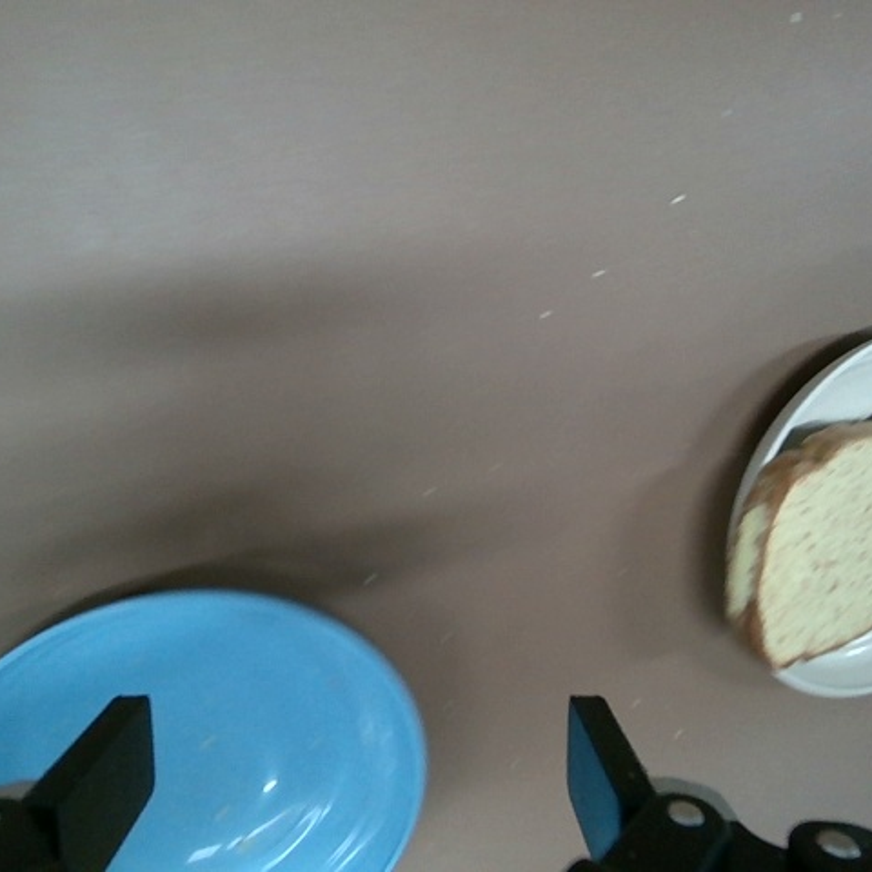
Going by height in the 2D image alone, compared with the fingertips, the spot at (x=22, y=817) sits lower.
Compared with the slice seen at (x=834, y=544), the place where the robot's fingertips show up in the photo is lower.
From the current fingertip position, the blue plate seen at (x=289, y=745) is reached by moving 0.042m to the left, 0.084m down and 0.139m forward.
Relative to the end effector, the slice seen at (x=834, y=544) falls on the right.
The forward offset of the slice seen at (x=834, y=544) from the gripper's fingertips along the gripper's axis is 0.159m.
